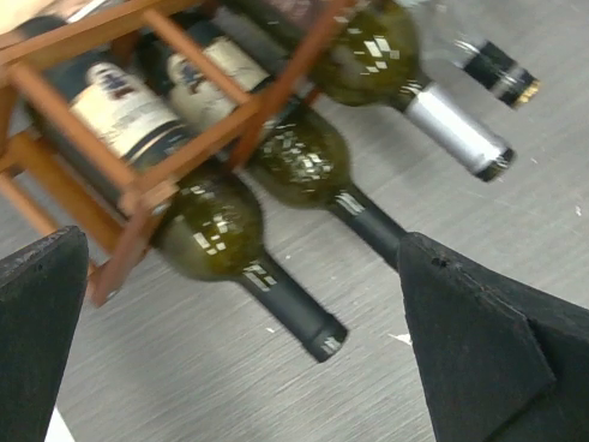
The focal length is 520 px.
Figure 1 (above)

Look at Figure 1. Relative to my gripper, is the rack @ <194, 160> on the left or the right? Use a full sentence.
To grasp the rack @ <194, 160>, the jaws have to slide left.

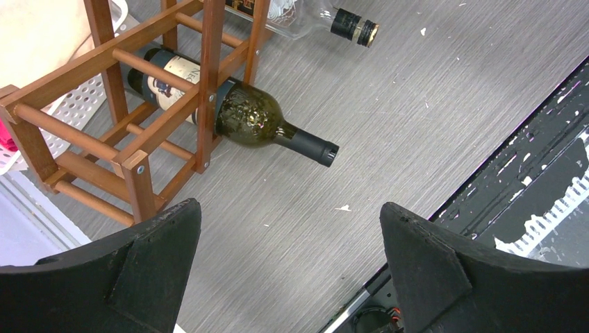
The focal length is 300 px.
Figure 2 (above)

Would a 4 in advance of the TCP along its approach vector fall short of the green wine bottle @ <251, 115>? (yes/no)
yes

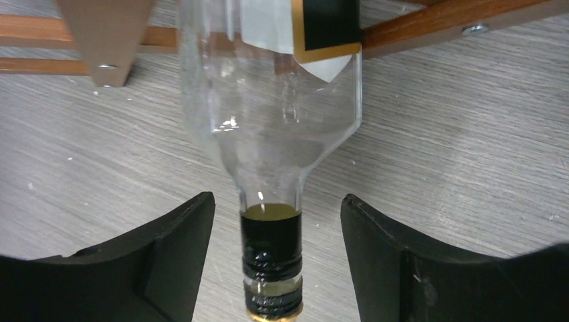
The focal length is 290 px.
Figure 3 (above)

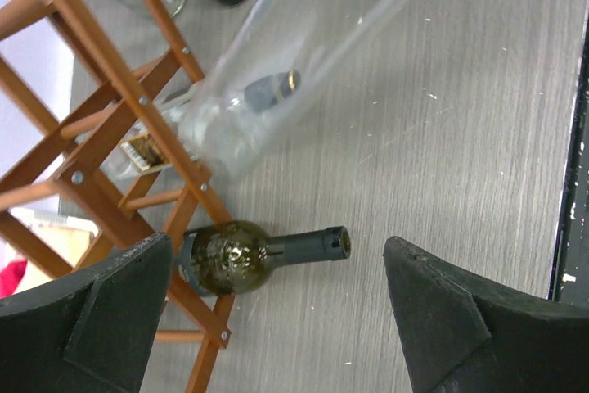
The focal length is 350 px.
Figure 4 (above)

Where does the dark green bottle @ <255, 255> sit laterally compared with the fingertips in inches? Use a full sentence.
The left/right displacement of the dark green bottle @ <255, 255> relative to the tool tip is 0.9 in left.

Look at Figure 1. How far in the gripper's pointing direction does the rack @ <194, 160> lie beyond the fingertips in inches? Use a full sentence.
The forward distance from the fingertips along the approach axis to the rack @ <194, 160> is 4.5 in.

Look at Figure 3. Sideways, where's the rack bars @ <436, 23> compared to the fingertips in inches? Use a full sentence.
Measured sideways from the fingers, the position of the rack bars @ <436, 23> is 2.2 in right.

